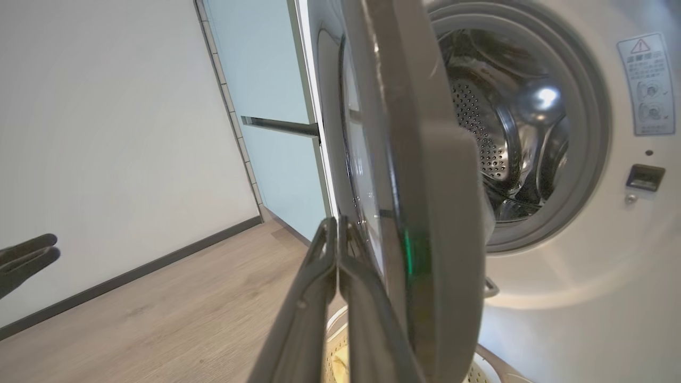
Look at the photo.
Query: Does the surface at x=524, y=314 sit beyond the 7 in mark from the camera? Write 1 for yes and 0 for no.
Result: 1
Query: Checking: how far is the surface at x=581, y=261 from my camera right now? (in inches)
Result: 12.0 in.
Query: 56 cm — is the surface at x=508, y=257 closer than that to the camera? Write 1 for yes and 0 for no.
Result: 1
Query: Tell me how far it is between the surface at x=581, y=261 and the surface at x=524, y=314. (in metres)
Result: 0.127 m.
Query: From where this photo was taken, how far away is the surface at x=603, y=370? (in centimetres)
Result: 30.8 cm.
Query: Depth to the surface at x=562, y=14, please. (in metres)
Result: 0.236 m.
